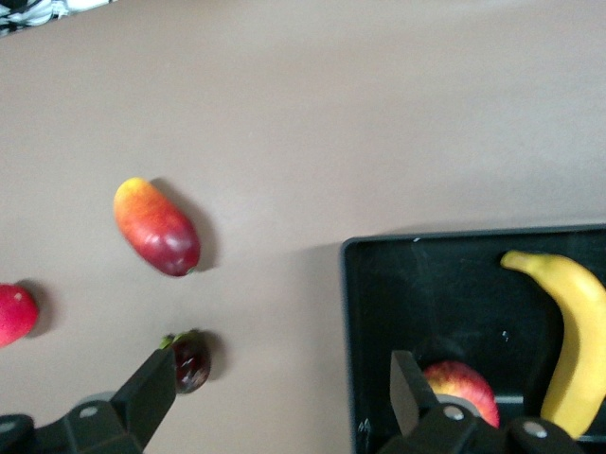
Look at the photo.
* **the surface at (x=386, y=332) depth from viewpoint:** 16 inches
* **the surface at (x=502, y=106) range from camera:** 14 inches
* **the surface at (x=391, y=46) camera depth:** 15 inches
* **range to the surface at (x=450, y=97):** 15 inches
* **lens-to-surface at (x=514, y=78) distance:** 14 inches
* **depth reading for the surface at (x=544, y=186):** 14 inches
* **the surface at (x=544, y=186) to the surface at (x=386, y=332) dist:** 9 inches
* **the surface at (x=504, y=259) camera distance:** 14 inches
